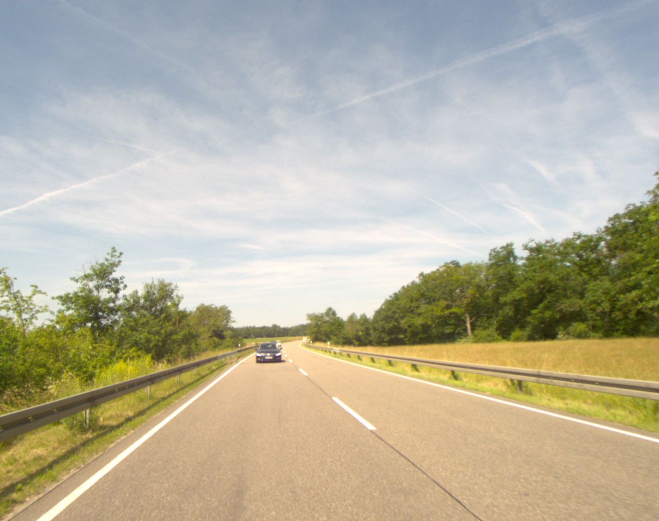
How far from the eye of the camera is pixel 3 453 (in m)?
4.07

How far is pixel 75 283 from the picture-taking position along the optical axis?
76.5ft

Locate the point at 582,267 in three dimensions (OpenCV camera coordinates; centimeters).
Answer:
(4287, 221, 8418)

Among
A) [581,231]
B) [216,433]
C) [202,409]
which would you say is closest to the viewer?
[216,433]

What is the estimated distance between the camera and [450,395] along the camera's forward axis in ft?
40.3

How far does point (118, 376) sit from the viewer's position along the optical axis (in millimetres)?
15643

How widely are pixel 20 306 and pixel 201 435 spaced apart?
33.8 feet

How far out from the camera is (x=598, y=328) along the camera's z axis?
76.2m

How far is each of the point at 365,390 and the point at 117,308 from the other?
1803cm

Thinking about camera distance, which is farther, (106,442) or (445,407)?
(445,407)

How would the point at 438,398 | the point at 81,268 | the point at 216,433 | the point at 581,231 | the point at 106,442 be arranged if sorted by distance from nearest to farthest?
the point at 106,442, the point at 216,433, the point at 438,398, the point at 81,268, the point at 581,231

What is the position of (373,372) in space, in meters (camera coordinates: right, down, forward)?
(2.00, 5.44, 20.77)

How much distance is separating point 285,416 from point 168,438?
279cm

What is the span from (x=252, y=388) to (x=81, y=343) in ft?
40.6

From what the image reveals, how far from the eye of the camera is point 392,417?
8704 millimetres

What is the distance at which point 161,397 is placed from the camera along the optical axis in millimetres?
11576

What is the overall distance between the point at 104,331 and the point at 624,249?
75.8 metres

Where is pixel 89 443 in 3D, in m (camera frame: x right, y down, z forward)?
(-3.95, 2.96, 6.13)

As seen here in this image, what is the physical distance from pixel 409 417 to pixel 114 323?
69.8ft

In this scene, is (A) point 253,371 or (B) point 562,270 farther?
(B) point 562,270

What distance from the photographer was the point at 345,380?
16477 millimetres

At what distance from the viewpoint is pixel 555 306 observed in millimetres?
83451
